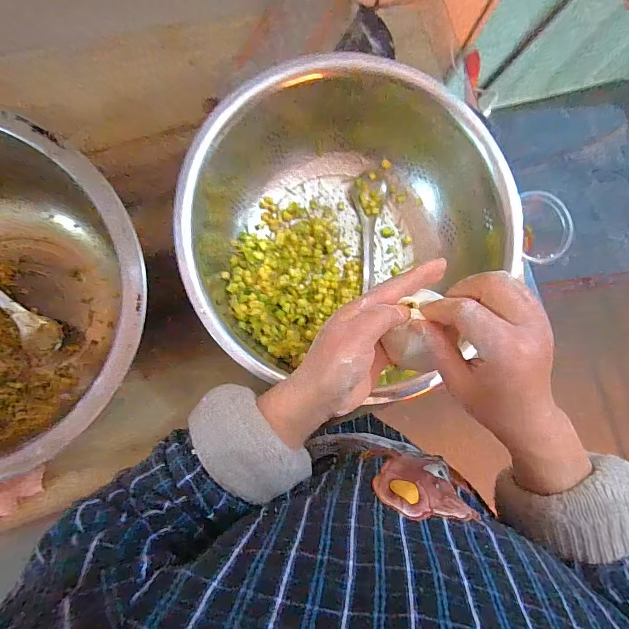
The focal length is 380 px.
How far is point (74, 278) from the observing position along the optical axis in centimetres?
50.4

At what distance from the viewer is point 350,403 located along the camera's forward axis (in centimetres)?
28.8

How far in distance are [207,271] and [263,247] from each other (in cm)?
7.6

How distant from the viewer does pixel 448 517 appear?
0.709 feet

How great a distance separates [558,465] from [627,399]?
4.823ft

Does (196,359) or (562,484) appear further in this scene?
(196,359)

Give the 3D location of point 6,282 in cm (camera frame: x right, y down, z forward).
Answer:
(-38.0, -3.8, 48.5)

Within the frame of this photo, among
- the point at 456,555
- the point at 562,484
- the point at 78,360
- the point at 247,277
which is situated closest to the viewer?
the point at 456,555

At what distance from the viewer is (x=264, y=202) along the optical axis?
49.2cm

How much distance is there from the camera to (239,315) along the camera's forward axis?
1.386 feet

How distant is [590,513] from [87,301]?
569 millimetres

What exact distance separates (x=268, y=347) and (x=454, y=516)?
0.260m

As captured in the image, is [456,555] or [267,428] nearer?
[456,555]

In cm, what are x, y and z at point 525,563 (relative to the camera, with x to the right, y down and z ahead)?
(11.5, 13.5, 18.9)

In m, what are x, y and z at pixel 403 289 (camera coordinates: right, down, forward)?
(0.069, -0.018, 0.288)

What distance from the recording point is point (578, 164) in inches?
30.62

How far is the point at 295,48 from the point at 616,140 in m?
0.685

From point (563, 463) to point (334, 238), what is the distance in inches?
14.38

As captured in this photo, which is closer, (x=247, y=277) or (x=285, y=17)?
(x=247, y=277)

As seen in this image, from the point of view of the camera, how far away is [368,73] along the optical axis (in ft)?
1.384

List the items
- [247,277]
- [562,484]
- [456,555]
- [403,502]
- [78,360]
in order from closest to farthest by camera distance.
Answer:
[456,555] → [403,502] → [562,484] → [247,277] → [78,360]

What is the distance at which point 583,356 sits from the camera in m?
1.397

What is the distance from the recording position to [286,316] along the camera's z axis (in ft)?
1.511
